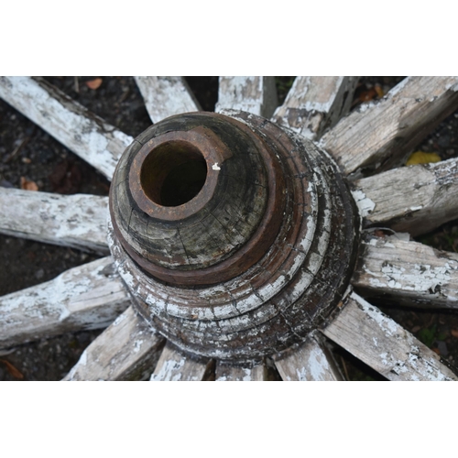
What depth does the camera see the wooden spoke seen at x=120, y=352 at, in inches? Looking through the camera, the wooden spoke seen at x=120, y=352 is about 37.0 in away.
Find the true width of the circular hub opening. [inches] The breadth of the circular hub opening is about 2.6 in.
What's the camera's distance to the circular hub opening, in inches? Looking through the camera, the circular hub opening is about 31.3 in away.
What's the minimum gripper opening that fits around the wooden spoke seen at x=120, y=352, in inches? A grasp on the wooden spoke seen at x=120, y=352 requires a jaw opening of about 2.6 in.
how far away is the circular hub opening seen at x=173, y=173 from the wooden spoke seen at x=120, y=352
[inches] The circular hub opening seen at x=173, y=173 lies at a distance from the wooden spoke seen at x=120, y=352 of about 9.8 in.
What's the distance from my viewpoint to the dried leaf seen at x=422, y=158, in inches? The dried leaf seen at x=422, y=158 sits 43.2 in from the camera.
